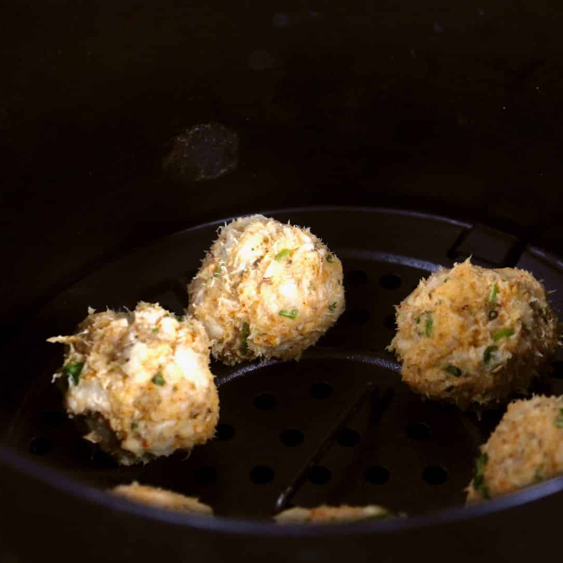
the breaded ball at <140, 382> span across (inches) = 1.7
